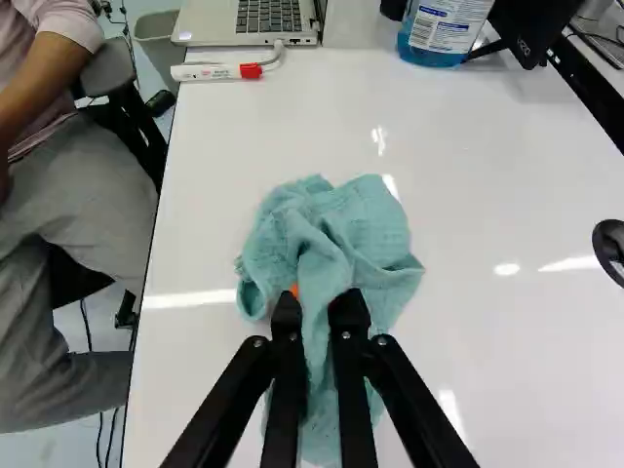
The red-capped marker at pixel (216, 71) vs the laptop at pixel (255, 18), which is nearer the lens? red-capped marker
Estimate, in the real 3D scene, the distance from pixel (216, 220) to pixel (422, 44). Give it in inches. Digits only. 14.8
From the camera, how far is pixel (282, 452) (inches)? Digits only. 3.1
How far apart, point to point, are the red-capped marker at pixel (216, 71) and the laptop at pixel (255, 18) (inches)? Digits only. 5.5
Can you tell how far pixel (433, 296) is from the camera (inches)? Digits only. 8.4
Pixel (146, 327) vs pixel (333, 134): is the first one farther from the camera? no
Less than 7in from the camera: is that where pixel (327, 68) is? no
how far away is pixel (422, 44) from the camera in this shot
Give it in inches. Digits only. 13.0
